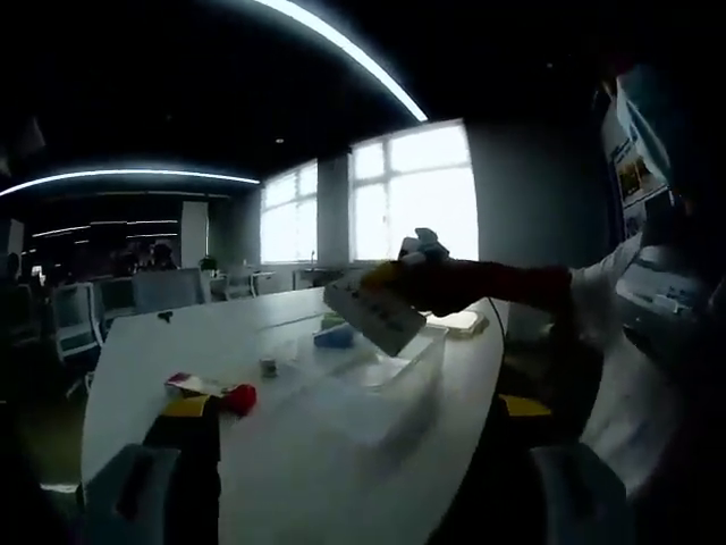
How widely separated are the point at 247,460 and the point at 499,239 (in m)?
2.53

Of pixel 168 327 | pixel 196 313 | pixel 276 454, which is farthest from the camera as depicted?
pixel 196 313

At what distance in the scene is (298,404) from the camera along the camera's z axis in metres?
0.28

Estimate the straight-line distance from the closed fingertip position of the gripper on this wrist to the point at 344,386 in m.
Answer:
0.23

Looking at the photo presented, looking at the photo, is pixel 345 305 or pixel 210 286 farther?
pixel 210 286

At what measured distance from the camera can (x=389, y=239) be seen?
2.94 metres

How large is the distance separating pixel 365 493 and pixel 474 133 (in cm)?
296.3

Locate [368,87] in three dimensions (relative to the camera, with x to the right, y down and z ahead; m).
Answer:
(0.095, -2.381, 2.117)

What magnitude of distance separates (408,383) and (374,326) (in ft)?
0.44

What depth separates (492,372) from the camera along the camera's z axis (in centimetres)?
33.9

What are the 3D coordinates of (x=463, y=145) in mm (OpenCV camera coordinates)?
(1172, -1617, 2193)

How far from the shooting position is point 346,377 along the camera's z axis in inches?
14.39

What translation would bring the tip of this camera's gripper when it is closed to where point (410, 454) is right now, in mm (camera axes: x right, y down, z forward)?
(51, 111, 66)

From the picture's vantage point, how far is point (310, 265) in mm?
3870

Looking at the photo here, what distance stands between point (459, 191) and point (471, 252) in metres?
0.69

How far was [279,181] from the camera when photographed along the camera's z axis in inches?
167.45

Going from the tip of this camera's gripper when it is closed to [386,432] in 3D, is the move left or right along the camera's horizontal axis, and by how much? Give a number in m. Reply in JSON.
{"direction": "right", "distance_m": 0.031}

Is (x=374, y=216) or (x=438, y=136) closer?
(x=438, y=136)

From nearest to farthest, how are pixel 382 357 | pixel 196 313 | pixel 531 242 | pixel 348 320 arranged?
pixel 348 320 < pixel 382 357 < pixel 196 313 < pixel 531 242

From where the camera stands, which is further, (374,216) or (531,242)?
(374,216)

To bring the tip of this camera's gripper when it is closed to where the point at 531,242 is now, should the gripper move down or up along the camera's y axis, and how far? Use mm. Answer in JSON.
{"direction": "up", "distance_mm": 499}

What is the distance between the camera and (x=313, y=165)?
3.63 m

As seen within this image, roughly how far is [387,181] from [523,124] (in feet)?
6.16

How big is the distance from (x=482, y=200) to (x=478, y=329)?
82.74 inches

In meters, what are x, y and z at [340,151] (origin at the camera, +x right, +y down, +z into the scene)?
(-0.291, -2.070, 3.211)

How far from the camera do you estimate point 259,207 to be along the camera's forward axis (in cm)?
463.9

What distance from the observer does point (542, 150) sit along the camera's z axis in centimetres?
158.5
